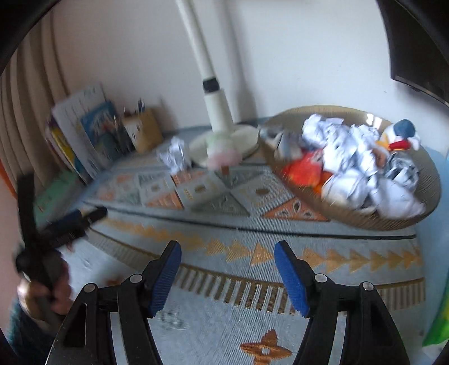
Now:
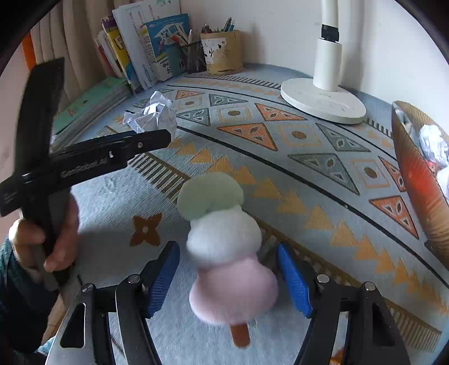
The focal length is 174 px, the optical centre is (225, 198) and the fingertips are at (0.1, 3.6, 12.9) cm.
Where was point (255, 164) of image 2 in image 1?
[170, 224]
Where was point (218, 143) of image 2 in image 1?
[146, 216]
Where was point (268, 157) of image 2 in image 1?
[178, 215]
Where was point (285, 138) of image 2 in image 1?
[189, 196]
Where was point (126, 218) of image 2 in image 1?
[102, 283]
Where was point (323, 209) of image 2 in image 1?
[217, 239]
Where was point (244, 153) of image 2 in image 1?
[163, 218]
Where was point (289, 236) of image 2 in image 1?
[196, 265]
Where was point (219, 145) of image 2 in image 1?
[147, 218]
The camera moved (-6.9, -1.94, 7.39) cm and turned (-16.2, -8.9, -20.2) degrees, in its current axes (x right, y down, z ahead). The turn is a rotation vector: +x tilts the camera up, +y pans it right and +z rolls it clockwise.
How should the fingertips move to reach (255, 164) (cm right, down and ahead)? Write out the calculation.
In image 1: (170, 224)
Lens distortion: too large to triangulate
Depth by eye ≈ 17.4 cm
Right of the camera = (x - centre x) * depth / focal length = (255 - 225) * 17.4 / 174 = 3.0 cm
Down from the camera = (y - centre y) * depth / focal length = (164 - 198) * 17.4 / 174 = -3.4 cm
From the fingertips = (right, down, depth) - fingertips = (3.0, -3.4, 17.4) - (0.1, 3.6, 12.9) = (2.9, -7.0, 4.5) cm
Between the fingers? no
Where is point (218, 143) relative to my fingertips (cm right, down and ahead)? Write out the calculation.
In image 1: (146, 216)
Lens distortion: too large to triangulate
Depth by eye ≈ 19.9 cm
Right of the camera ≈ -0.9 cm
Down from the camera ≈ -6.5 cm
From the fingertips = (right, down, depth) - fingertips = (-0.9, -6.5, 19.9) - (0.1, 3.6, 12.9) = (-1.0, -10.1, 7.0) cm
Between the fingers? no
